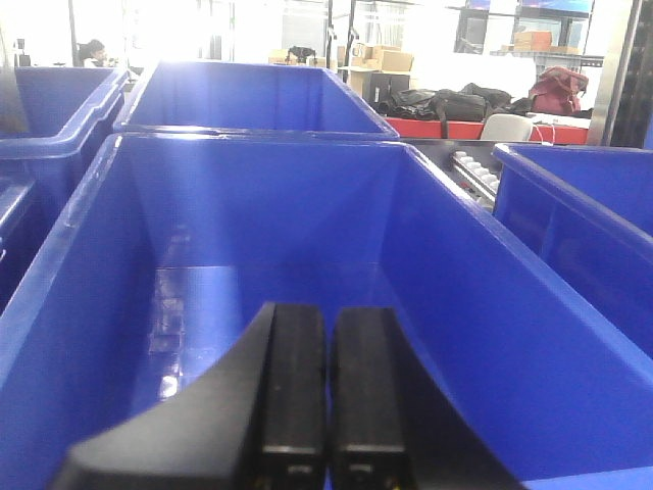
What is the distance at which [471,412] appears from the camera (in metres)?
0.439

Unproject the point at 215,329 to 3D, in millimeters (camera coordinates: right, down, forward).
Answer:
(-98, 112, 524)

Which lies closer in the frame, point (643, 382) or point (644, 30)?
point (643, 382)

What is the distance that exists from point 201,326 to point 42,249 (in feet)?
0.743

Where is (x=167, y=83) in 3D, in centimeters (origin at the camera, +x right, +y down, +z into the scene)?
(-26.0, -25.2, 92.4)

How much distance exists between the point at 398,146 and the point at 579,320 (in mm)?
330

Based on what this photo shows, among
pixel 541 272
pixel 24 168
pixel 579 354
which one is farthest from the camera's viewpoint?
pixel 24 168

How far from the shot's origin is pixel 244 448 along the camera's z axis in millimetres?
66

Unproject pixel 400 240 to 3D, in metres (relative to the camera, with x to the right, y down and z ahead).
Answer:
(0.106, 0.022, 0.599)

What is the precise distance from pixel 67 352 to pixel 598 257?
17.57 inches

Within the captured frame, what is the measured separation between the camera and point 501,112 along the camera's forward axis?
2.525m

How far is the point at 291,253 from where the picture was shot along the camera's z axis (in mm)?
635

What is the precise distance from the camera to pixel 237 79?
3.201 ft

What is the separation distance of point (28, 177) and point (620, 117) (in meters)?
1.045

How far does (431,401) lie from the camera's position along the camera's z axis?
83mm

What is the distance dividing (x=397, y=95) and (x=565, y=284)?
231.2 cm

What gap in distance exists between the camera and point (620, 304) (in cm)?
44.5

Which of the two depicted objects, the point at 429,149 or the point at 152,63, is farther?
the point at 429,149

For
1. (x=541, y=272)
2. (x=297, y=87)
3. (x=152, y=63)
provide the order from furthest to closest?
(x=297, y=87) → (x=152, y=63) → (x=541, y=272)

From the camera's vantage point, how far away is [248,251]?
62.4 cm

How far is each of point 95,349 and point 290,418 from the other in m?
0.356

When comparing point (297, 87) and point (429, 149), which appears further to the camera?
point (429, 149)

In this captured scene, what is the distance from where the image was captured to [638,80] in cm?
98.7
